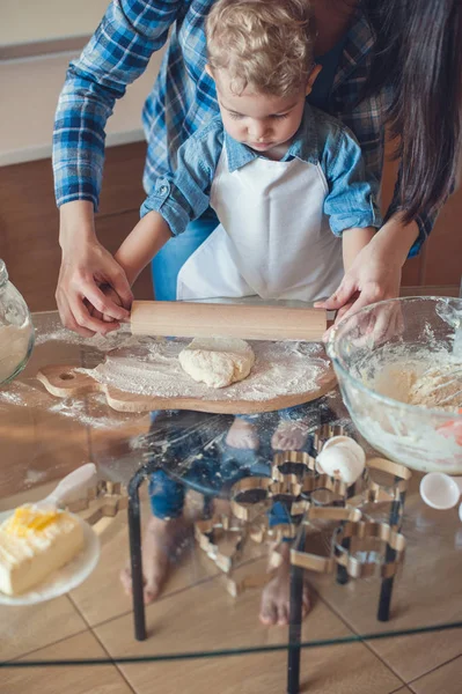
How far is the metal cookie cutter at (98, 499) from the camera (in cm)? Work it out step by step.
Edges: (82, 518), (123, 485)
Physical size across the line of sight ≈ 5.6 cm
Size in the image = √((123 − 82)² + (518 − 485)²) = 53 px
Focal length ≈ 770 px
Depth = focal length × physical size ÷ size in the image = 770 × 5.6 ÷ 53 = 81.4 cm
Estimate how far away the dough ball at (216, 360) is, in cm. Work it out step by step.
Edges: (179, 361), (254, 361)
Physical size across the line of sight ≈ 9.9 cm
Size in the image = 254 − 179 = 75 px
Depth = focal length × physical size ÷ size in the image = 770 × 9.9 ÷ 75 = 101.6 cm
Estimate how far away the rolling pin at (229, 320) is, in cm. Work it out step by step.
Edges: (129, 319), (327, 323)
Physical size across the line of sight ≈ 26.1 cm
Size in the image = √((327 − 129)² + (323 − 319)²) = 198 px
Depth = focal length × physical size ÷ size in the image = 770 × 26.1 ÷ 198 = 101.5 cm
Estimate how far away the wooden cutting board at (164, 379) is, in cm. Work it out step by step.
Edges: (38, 372), (335, 379)
Physical size across the line of sight ≈ 38.3 cm
Size in the image = √((335 − 38)² + (379 − 372)²) = 297 px
Depth = focal length × physical size ÷ size in the image = 770 × 38.3 ÷ 297 = 99.3 cm
